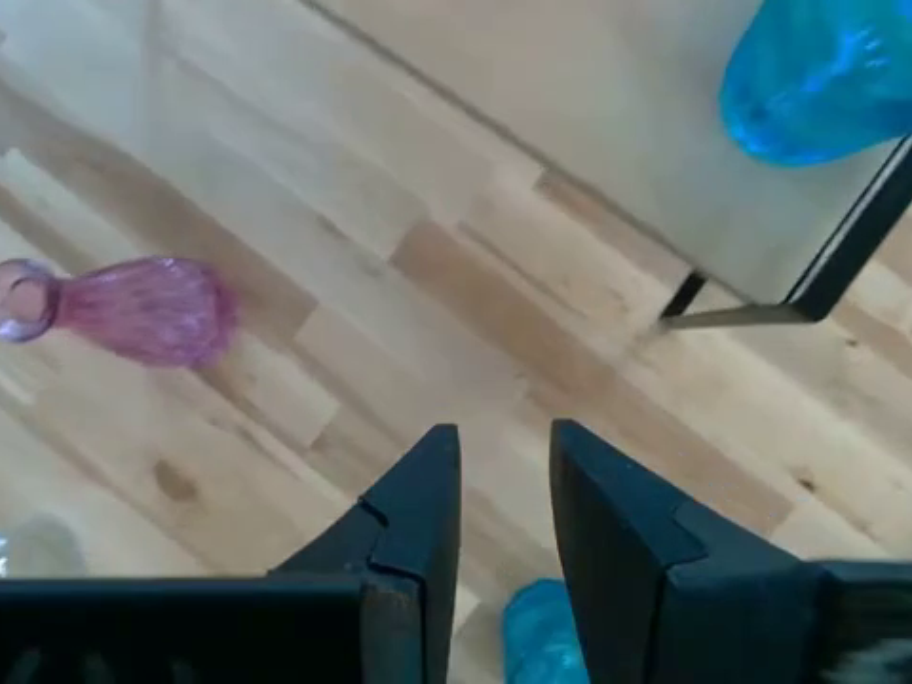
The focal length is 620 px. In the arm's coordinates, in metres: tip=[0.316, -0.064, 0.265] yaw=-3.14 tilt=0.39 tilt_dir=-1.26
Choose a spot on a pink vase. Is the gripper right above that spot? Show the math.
Pink vase: pixel (151, 306)
Where the gripper would land: (521, 378)
Gap right in the picture ≈ -0.192 m
Gap up in the picture ≈ 0.039 m
Picture right, in the arm's axes = (cos(yaw), sin(yaw)) = (cos(-3.14), sin(-3.14)) = (-1.000, -0.002)
Picture up, in the arm's axes = (-sin(yaw), cos(yaw)) = (0.002, -1.000)
Move = gap right × picture right + gap up × picture up = -0.192 × (-1.000, -0.002) + 0.039 × (0.002, -1.000) = (0.192, -0.039) m
Target = tip + move = (0.316, -0.064) + (0.192, -0.039) = (0.508, -0.103) m
Length of the move = √(0.192² + (-0.039)²) = 0.196 m
Lined up (within 0.02 m)? 0.196 ≥ 0.02, so no
